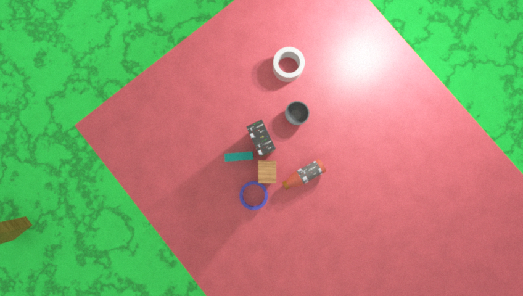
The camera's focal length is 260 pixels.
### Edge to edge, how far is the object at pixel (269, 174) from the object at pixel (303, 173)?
27 mm

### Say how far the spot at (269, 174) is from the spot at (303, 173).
152 mm

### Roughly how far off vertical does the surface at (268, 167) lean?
90 deg

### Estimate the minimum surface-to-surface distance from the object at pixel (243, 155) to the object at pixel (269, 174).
19 mm

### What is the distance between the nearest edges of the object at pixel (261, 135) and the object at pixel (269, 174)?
13 mm

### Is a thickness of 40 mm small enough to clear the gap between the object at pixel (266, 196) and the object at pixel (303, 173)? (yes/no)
yes

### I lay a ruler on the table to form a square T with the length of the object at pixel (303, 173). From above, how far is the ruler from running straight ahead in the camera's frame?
29 deg

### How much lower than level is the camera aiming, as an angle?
86 deg

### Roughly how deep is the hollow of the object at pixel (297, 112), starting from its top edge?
36 mm

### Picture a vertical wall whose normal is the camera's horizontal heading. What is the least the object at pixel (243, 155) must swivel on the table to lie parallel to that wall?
4 deg

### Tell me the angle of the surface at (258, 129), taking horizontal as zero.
0 deg

